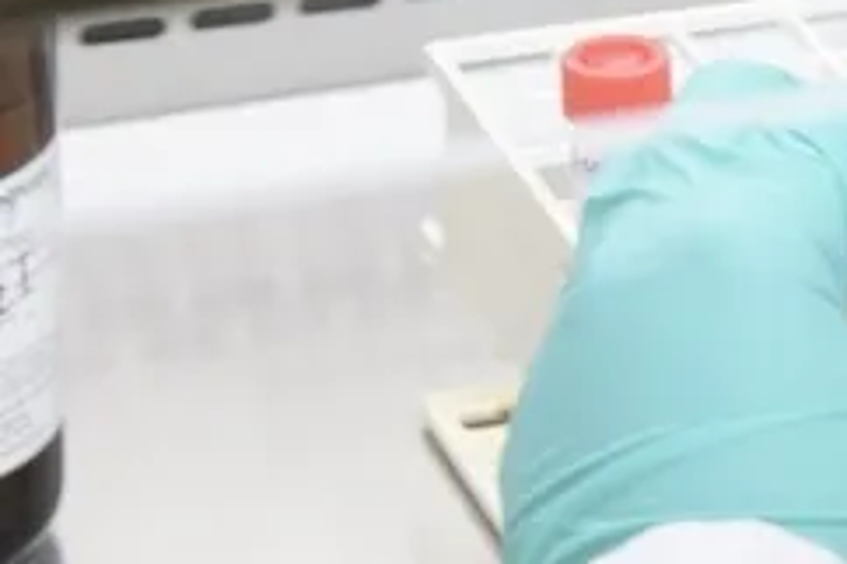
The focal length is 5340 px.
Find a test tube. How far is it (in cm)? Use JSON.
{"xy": [610, 96], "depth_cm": 91.7}
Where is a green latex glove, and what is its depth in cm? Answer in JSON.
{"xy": [768, 345], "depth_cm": 81.9}
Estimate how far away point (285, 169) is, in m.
1.057
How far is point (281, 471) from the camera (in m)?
0.972
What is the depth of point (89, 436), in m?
0.982
